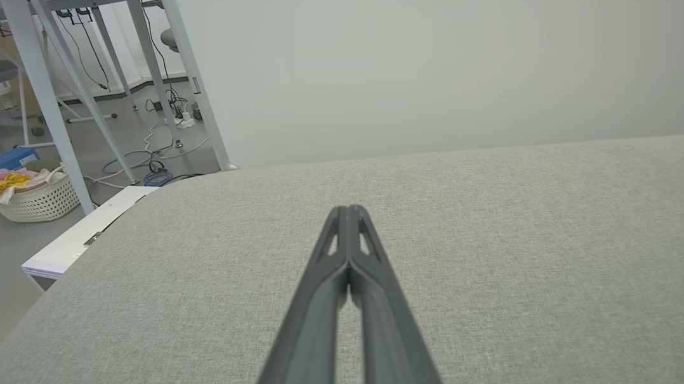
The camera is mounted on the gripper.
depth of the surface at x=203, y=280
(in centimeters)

28.8

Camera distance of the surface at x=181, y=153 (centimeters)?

154.8

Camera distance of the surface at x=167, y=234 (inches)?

14.2

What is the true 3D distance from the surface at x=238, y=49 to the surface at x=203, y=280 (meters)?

0.498

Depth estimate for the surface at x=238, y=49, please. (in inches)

24.1

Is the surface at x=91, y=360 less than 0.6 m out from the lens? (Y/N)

Y

